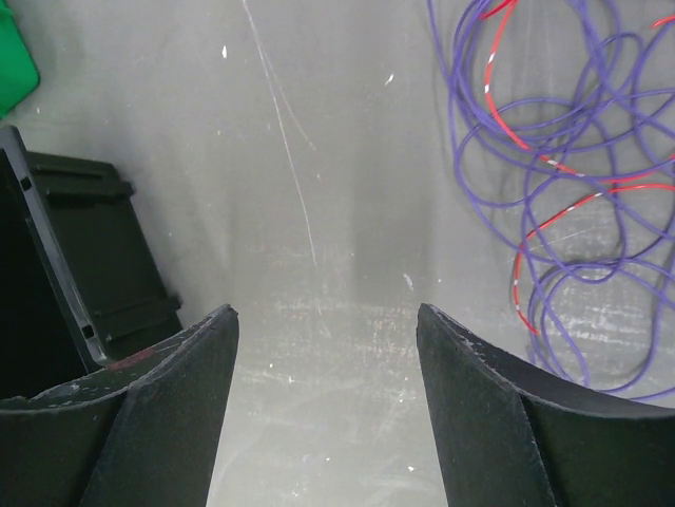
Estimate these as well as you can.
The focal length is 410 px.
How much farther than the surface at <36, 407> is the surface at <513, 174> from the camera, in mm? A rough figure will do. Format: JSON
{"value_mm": 166}
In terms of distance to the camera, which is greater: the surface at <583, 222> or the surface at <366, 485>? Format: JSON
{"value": "surface at <366, 485>"}
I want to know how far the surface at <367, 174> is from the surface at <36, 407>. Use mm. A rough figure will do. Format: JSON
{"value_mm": 213}
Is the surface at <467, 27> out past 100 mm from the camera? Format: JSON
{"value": true}
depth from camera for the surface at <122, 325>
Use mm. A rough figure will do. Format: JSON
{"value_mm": 242}
